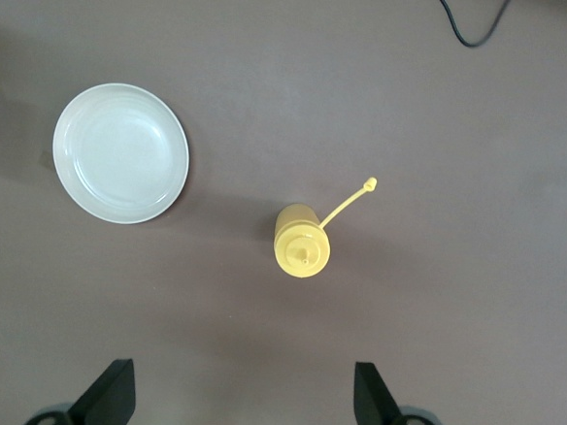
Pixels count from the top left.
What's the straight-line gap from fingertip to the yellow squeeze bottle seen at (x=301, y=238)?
25.7 centimeters
